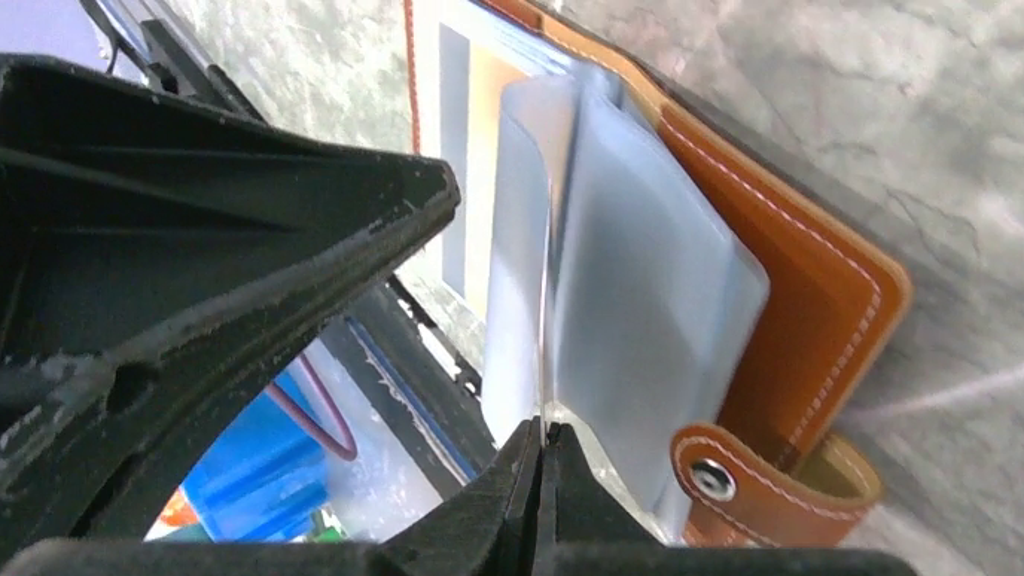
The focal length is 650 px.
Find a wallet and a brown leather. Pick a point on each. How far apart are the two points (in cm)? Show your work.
Wallet: pixel (688, 304), depth ~ 12.1 cm
Brown leather: pixel (802, 509), depth ~ 11.3 cm
Offset in the image plane ~ 4.1 cm
Depth offset = 12.1 - 11.3 = 0.8 cm
Distance = sqrt(offset in the image plane**2 + depth offset**2) = sqrt(4.1**2 + 0.8**2) = 4.2 cm
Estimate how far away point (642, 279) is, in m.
0.128
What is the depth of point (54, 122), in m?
0.116
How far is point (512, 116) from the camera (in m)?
0.138
